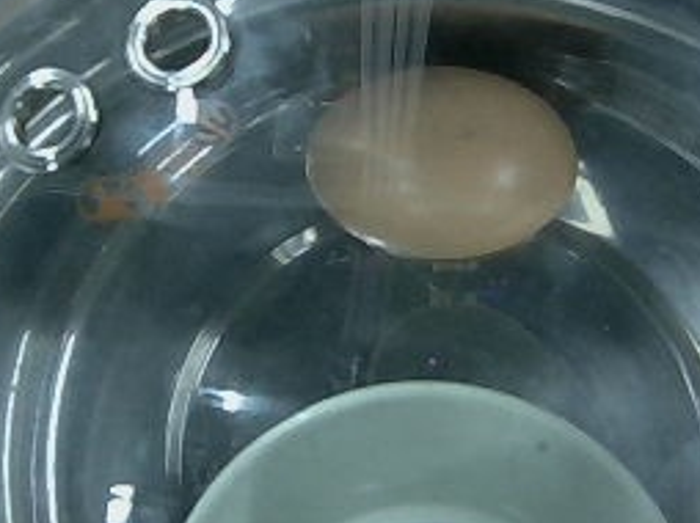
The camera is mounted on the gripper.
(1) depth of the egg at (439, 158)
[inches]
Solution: 11.0 inches.
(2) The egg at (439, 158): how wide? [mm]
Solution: 60 millimetres.
